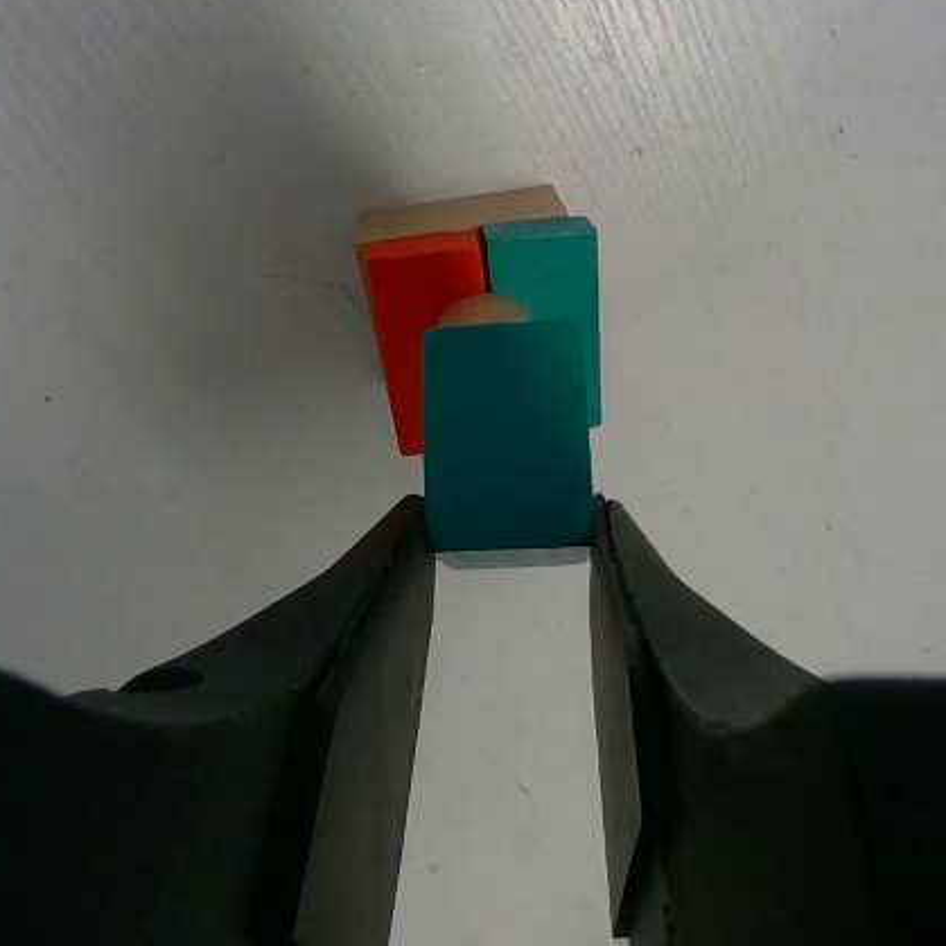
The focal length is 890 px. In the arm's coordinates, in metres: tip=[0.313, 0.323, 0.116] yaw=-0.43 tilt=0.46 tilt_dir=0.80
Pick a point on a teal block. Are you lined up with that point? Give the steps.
Teal block: pixel (509, 436)
Where the gripper would land: (514, 516)
Gap right in the picture ~ -0.002 m
Gap up in the picture ~ 0.019 m
Picture right, in the arm's axes = (cos(yaw), sin(yaw)) = (cos(-0.43), sin(-0.43)) = (0.909, -0.417)
Picture up, in the arm's axes = (-sin(yaw), cos(yaw)) = (0.417, 0.909)
Move = gap right * picture right + gap up * picture up = -0.002 * (0.909, -0.417) + 0.019 * (0.417, 0.909) = (0.006, 0.018) m
Target = tip + move = (0.313, 0.323) + (0.006, 0.018) = (0.319, 0.341) m
Distance to move = sqrt(0.006**2 + 0.018**2) = 0.019 m
Lined up (within 0.02 m)? 0.019 < 0.02, so yes
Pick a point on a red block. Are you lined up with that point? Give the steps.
Red block: pixel (418, 274)
Where the gripper would land: (514, 516)
Gap right in the picture ~ -0.013 m
Gap up in the picture ~ 0.024 m
Picture right, in the arm's axes = (cos(yaw), sin(yaw)) = (cos(-0.43), sin(-0.43)) = (0.909, -0.417)
Picture up, in the arm's axes = (-sin(yaw), cos(yaw)) = (0.417, 0.909)
Move = gap right * picture right + gap up * picture up = -0.013 * (0.909, -0.417) + 0.024 * (0.417, 0.909) = (-0.002, 0.027) m
Target = tip + move = (0.313, 0.323) + (-0.002, 0.027) = (0.311, 0.350) m
Distance to move = sqrt((-0.002)**2 + 0.027**2) = 0.027 m
Lined up (within 0.02 m)? 0.027 >= 0.02, so no
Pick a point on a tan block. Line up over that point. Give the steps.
Tan block: pixel (533, 202)
Where the gripper would land: (514, 516)
Gap right in the picture ~ 0.015 m
Gap up in the picture ~ 0.033 m
Picture right, in the arm's axes = (cos(yaw), sin(yaw)) = (cos(-0.43), sin(-0.43)) = (0.909, -0.417)
Picture up, in the arm's axes = (-sin(yaw), cos(yaw)) = (0.417, 0.909)
Move = gap right * picture right + gap up * picture up = 0.015 * (0.909, -0.417) + 0.033 * (0.417, 0.909) = (0.027, 0.024) m
Target = tip + move = (0.313, 0.323) + (0.027, 0.024) = (0.340, 0.347) m
Distance to move = sqrt(0.027**2 + 0.024**2) = 0.036 m
Lined up already (within 0.02 m)? 0.036 >= 0.02, so no
